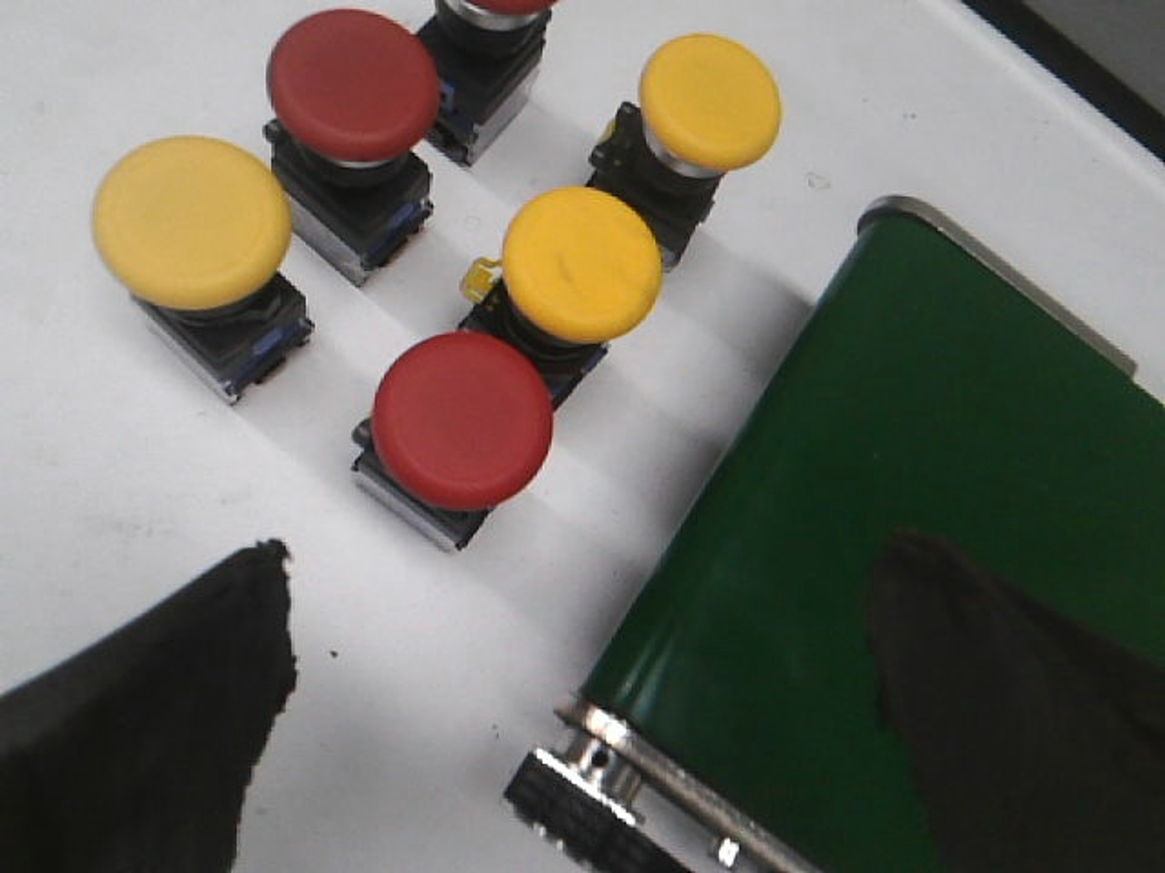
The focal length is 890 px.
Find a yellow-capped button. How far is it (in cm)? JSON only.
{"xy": [710, 99], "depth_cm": 22.5}
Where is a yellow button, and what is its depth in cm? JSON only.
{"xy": [192, 217], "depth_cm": 18.4}
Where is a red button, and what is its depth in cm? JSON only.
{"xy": [463, 419], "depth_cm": 18.6}
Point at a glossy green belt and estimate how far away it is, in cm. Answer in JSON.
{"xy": [940, 404], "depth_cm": 22.4}
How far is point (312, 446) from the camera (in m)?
0.251
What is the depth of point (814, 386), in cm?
21.9
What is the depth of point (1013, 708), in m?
0.082
